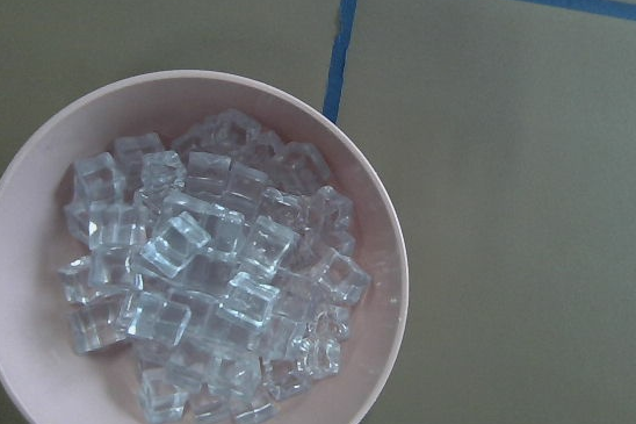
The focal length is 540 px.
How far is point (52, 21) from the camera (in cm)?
33.7
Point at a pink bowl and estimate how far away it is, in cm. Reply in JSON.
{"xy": [78, 400], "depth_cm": 28.2}
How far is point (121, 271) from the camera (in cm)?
28.4
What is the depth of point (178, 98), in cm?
26.9
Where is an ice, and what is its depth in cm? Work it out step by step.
Location: (171, 249)
Opposite edges: (154, 266), (196, 222)
Span in the image = √((196 − 154)² + (266 − 222)²) = 61 px
True span ≈ 3.2 cm
Distance from the camera = focal length × true span ÷ span in the image = 540 × 3.2 ÷ 61 = 28.3 cm
